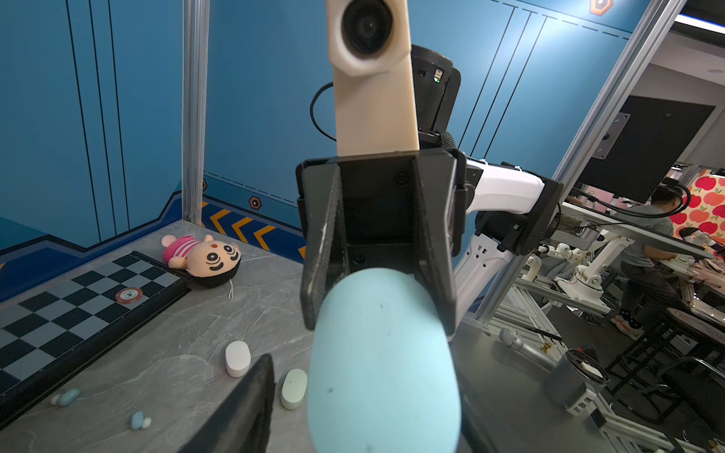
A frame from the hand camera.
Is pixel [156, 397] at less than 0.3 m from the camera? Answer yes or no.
no
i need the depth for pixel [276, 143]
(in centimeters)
about 76.1 cm
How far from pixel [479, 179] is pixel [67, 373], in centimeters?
about 64.2 cm
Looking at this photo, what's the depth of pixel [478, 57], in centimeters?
about 60.3 cm
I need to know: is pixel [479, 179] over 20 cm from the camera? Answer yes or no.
yes
